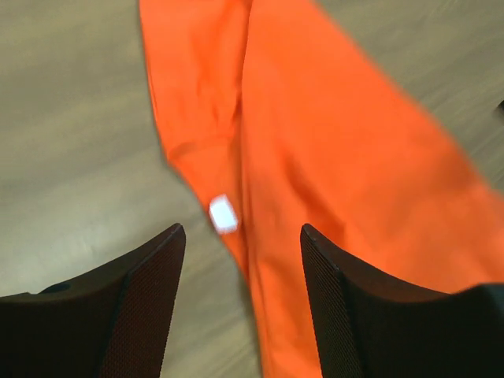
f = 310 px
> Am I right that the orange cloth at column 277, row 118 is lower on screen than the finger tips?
No
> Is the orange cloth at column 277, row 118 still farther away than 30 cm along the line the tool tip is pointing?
No
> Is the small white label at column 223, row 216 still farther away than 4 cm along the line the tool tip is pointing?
Yes
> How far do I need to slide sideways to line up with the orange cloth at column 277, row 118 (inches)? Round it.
1 in right
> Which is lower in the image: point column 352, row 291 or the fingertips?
Point column 352, row 291
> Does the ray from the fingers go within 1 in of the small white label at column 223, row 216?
No
